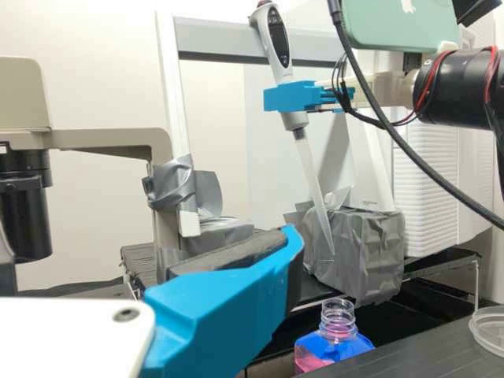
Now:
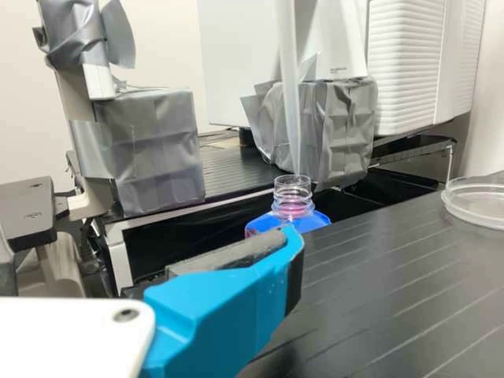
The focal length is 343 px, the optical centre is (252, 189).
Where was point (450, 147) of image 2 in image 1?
[475, 262]
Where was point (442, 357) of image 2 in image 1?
out of view
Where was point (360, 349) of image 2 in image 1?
out of view
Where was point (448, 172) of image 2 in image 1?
[476, 286]
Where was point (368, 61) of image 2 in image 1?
[394, 195]
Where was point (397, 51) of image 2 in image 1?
[419, 189]
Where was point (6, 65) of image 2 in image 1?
[80, 171]
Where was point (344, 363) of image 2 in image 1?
out of view
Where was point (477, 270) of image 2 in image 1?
out of view
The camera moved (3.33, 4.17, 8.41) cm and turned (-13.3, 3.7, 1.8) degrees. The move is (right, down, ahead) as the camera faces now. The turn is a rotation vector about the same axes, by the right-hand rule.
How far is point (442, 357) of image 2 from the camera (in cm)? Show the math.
Match in image 1: out of view, so can't triangulate
Depth by eye ≈ 15.3 cm
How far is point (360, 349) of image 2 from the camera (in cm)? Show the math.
Match in image 1: out of view, so can't triangulate
Depth by eye ≈ 16.1 cm
